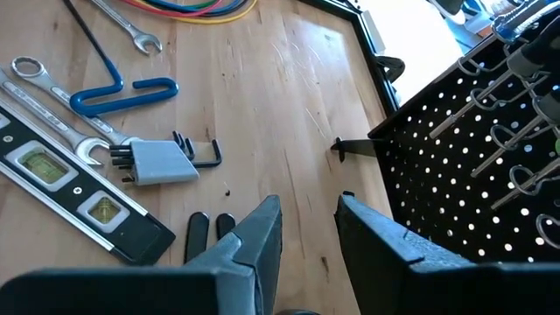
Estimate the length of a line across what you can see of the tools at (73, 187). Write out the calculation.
Actual span: about 4.1 cm
Opposite edges: (56, 211), (89, 166)
Apparent span = sqrt((89 - 56)^2 + (211 - 166)^2) = 56 px
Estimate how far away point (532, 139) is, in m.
0.233
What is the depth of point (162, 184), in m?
0.269
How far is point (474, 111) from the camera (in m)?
0.288
